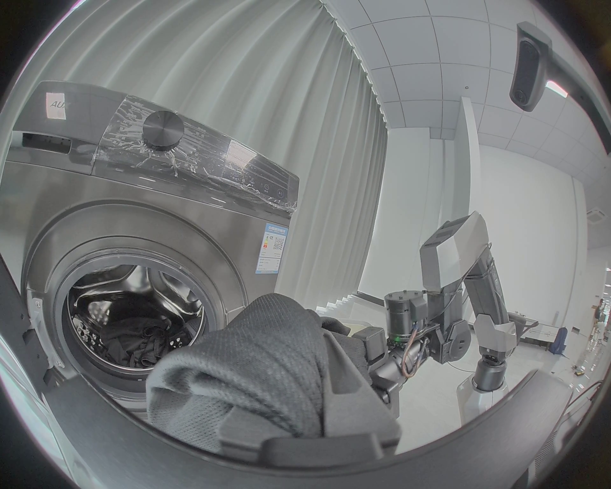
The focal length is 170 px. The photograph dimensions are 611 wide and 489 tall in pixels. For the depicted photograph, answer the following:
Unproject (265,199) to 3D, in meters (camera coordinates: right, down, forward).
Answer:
(-0.076, -0.085, 0.304)

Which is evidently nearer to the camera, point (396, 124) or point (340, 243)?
point (340, 243)

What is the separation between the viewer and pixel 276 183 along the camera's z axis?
32.3 cm

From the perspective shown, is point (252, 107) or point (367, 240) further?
point (367, 240)

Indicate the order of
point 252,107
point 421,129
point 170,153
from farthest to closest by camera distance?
1. point 421,129
2. point 252,107
3. point 170,153

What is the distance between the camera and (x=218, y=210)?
0.249 metres

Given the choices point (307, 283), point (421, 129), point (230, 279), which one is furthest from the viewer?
point (421, 129)

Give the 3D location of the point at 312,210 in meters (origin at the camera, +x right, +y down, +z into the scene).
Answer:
(0.054, -0.239, 1.146)

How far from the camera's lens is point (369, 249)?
2464mm

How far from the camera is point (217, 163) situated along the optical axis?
22.6 cm

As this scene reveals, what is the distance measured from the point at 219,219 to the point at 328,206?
1.108m

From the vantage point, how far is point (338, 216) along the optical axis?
1445mm

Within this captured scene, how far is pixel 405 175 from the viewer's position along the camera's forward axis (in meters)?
2.222

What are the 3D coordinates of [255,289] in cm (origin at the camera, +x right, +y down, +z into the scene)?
(-10.9, 9.8, 34.4)

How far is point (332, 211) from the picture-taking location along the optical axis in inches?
53.11

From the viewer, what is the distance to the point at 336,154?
1.209 metres

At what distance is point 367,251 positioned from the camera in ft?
7.923

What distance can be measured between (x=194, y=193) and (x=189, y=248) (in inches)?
3.45

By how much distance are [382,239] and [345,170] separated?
1.415 meters

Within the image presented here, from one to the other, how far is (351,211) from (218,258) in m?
1.539

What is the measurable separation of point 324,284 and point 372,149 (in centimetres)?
172.7

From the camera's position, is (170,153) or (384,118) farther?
(384,118)

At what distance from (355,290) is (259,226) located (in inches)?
94.04
